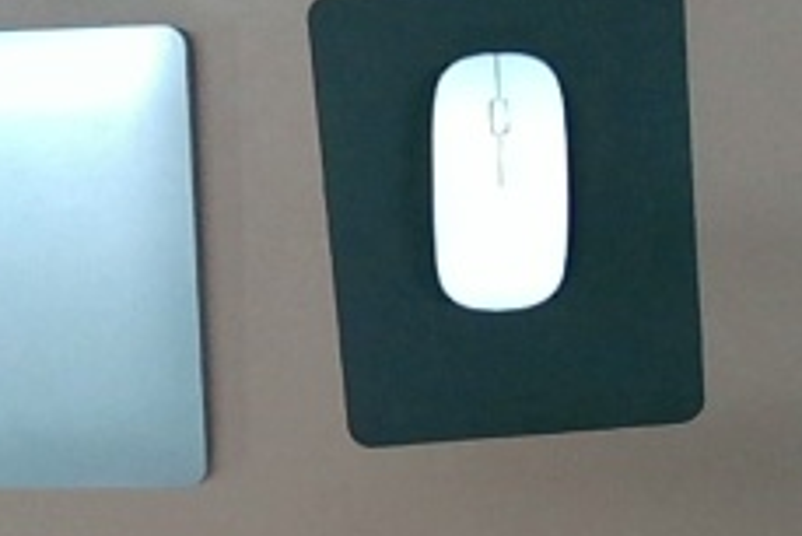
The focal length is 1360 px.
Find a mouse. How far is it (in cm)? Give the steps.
Location: (499, 183)
Edges: (500, 54), (500, 310)
Apparent size = 310 - 54 = 256 px
True size ~ 11.1 cm
Depth = focal length * true size / apparent size = 1360 * 11.1 / 256 = 59.0 cm
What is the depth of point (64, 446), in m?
0.64
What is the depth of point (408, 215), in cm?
61.8
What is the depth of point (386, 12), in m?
0.60
